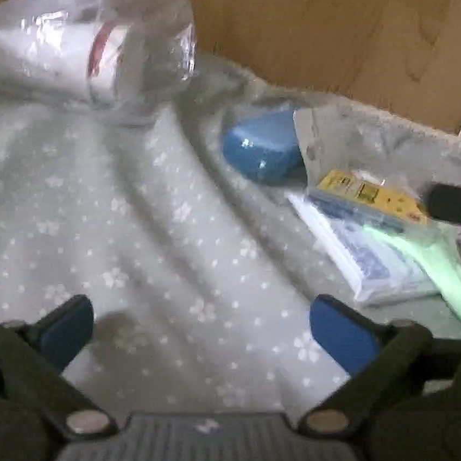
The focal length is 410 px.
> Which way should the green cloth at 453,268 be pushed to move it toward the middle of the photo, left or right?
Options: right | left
left
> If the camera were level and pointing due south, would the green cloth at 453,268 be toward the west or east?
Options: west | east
west
